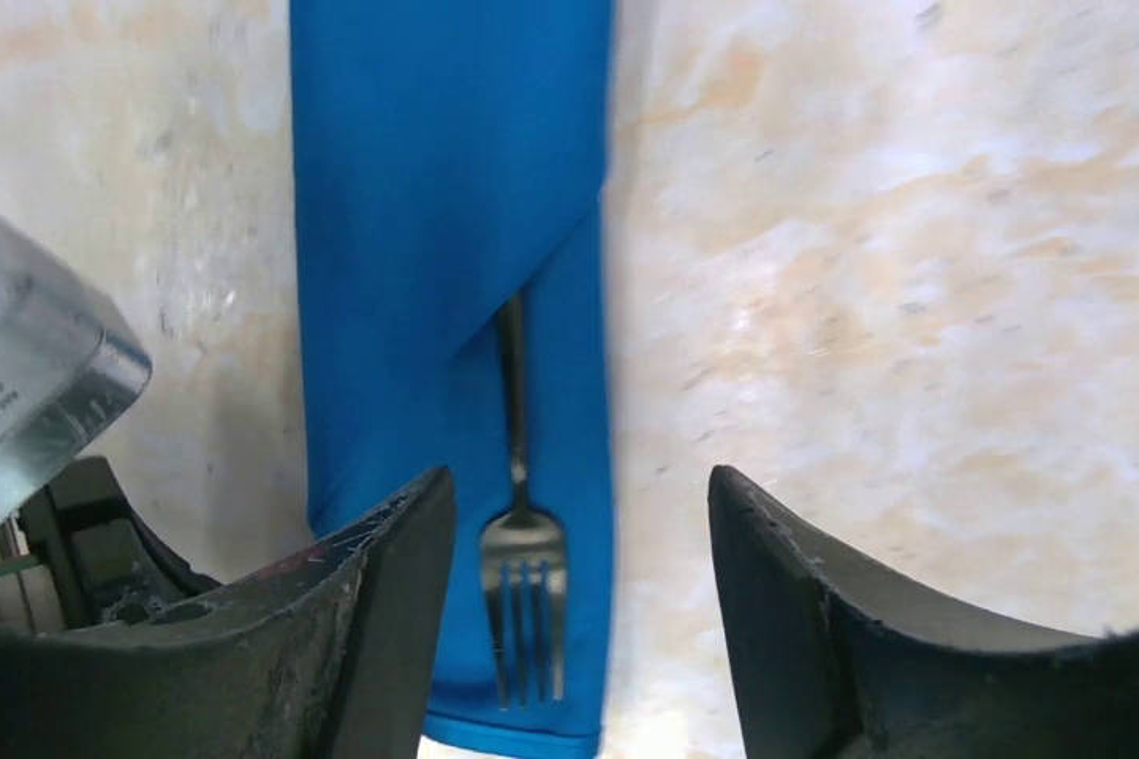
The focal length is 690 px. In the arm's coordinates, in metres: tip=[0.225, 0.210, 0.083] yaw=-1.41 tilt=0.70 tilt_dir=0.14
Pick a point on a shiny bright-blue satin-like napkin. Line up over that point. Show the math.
Shiny bright-blue satin-like napkin: pixel (435, 190)
Going straight down, the gripper lands at: (582, 420)
Error right in the image ≈ -0.037 m
Error up in the image ≈ 0.065 m
Image right, in the arm's axes = (cos(yaw), sin(yaw)) = (cos(-1.41), sin(-1.41)) = (0.160, -0.987)
Image up, in the arm's axes = (-sin(yaw), cos(yaw)) = (0.987, 0.160)
Move = error right × image right + error up × image up = -0.037 × (0.160, -0.987) + 0.065 × (0.987, 0.160) = (0.058, 0.047) m
Goal = tip + move = (0.225, 0.210) + (0.058, 0.047) = (0.283, 0.257) m
Distance to move = √(0.058² + 0.047²) = 0.075 m
Already lined up (within 0.02 m)? 0.075 ≥ 0.02, so no
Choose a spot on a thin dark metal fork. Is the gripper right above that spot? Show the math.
Thin dark metal fork: pixel (522, 554)
Going straight down, the gripper lands at: (582, 420)
Error right in the image ≈ -0.018 m
Error up in the image ≈ -0.043 m
Image right, in the arm's axes = (cos(yaw), sin(yaw)) = (cos(-1.41), sin(-1.41)) = (0.160, -0.987)
Image up, in the arm's axes = (-sin(yaw), cos(yaw)) = (0.987, 0.160)
Move = error right × image right + error up × image up = -0.018 × (0.160, -0.987) + (-0.043) × (0.987, 0.160) = (-0.045, 0.011) m
Goal = tip + move = (0.225, 0.210) + (-0.045, 0.011) = (0.180, 0.221) m
Distance to move = √((-0.045)² + 0.011²) = 0.046 m
Lined up (within 0.02 m)? 0.046 ≥ 0.02, so no
